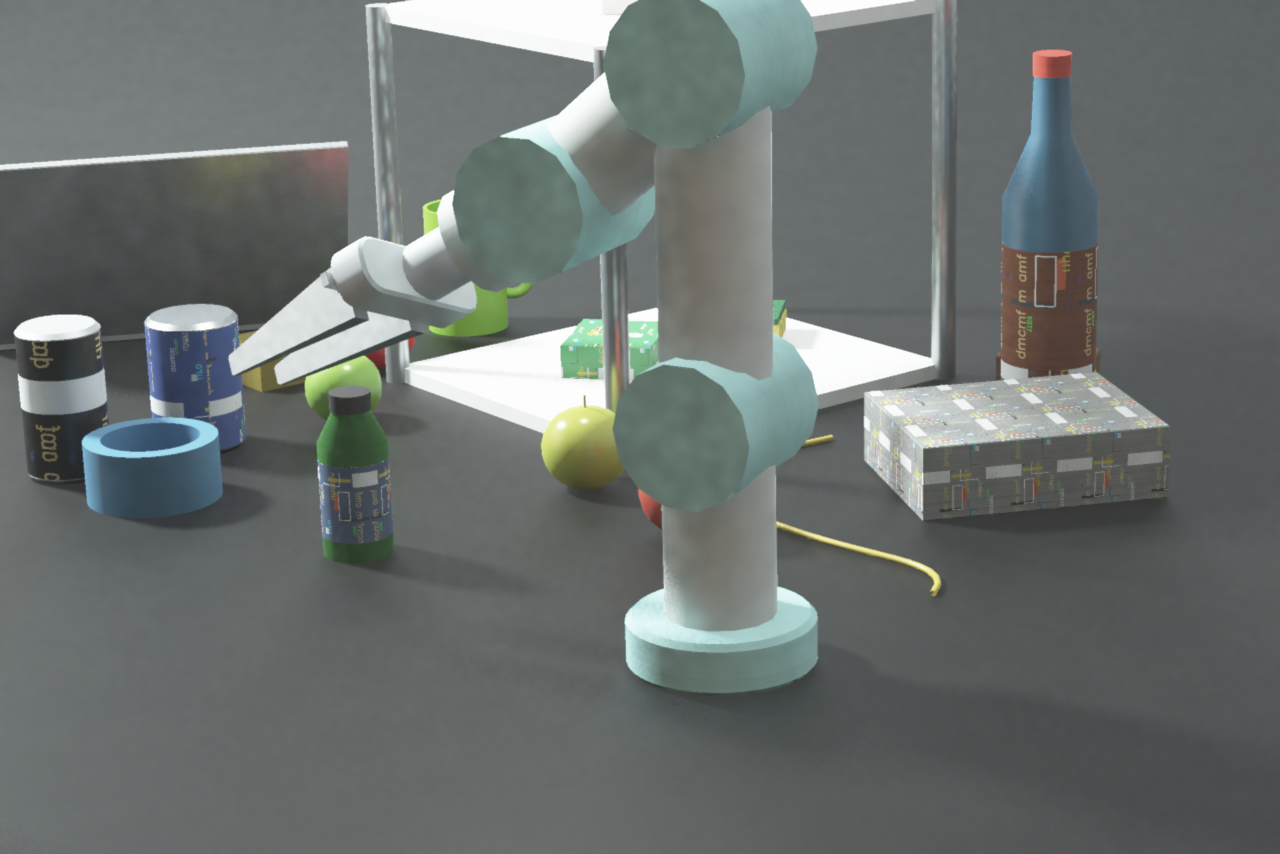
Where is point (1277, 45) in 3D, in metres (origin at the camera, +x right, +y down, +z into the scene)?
(0.896, -0.536, 4.024)

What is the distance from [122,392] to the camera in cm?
248.7

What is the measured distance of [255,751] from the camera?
172.3 cm

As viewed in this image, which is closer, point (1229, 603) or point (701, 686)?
point (701, 686)

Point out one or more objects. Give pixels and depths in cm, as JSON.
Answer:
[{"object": "can", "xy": [196, 368], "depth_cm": 227.3}, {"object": "bottle", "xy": [1049, 240], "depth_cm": 224.4}]

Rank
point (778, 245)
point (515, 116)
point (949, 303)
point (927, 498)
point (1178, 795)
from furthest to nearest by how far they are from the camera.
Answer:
point (515, 116)
point (778, 245)
point (949, 303)
point (927, 498)
point (1178, 795)

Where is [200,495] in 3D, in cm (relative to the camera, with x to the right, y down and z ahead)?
(-33.3, 5.2, 217.0)

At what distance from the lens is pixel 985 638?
1.868 meters

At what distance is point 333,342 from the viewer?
1943 millimetres

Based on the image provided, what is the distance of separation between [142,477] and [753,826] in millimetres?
721

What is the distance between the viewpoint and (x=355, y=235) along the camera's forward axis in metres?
3.045

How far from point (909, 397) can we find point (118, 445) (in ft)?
2.009

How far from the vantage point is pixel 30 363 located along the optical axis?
7.256 ft

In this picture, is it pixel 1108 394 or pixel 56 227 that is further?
pixel 56 227

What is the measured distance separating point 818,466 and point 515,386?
1.045ft

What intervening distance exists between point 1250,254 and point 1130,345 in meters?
0.369

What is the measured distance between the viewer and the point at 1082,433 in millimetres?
2103

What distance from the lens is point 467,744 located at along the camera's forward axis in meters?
1.724
